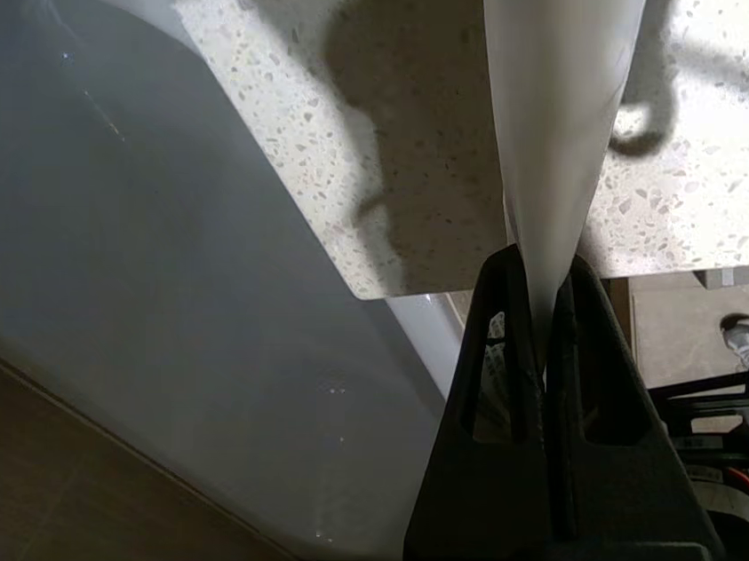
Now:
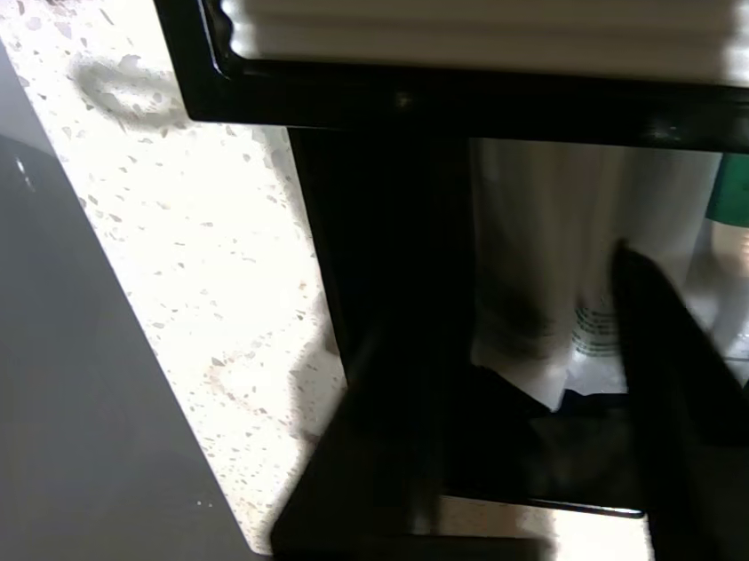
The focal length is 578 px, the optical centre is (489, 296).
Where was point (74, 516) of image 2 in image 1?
[228, 409]
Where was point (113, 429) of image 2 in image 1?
[238, 326]
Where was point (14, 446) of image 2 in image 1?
[160, 352]
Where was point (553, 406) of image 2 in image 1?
out of view
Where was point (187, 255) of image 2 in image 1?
out of view
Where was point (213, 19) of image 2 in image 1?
moved
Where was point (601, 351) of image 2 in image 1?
out of view
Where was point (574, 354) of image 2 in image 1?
out of view
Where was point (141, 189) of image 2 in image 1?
out of view
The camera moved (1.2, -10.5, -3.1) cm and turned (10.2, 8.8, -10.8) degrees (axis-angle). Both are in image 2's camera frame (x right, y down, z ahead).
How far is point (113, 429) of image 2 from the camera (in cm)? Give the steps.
Match in image 1: (238, 326)
Lens distortion: small
Without the rotation = (238, 326) rotated by (-10.2, -8.8, 10.8) degrees = (107, 376)
Shift in y = 376 − 429 = -53 px
Pixels from centre = 376 − 296 = 80 px
Depth = (focal length × move down − pixels from centre × move ahead) ÷ shift = (578 × (-10.5) − 80 × (-3.1)) ÷ (-53) = (-6069 − (-248)) ÷ (-53) = -5821 ÷ (-53) = 109.8 cm
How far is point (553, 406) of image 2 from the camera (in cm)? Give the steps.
Match in image 1: out of view, so can't triangulate
Depth by eye ≈ 17.2 cm
